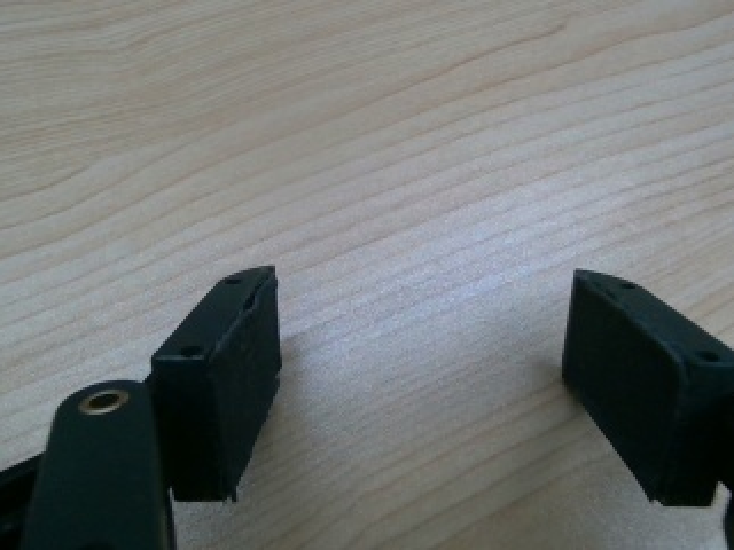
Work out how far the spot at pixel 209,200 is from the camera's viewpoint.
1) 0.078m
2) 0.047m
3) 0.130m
3
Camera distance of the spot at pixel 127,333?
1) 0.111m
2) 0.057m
1
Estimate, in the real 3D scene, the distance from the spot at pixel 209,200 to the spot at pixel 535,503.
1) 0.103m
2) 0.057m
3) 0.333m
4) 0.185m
1
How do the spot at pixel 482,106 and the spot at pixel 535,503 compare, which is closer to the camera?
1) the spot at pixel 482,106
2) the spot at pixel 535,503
2
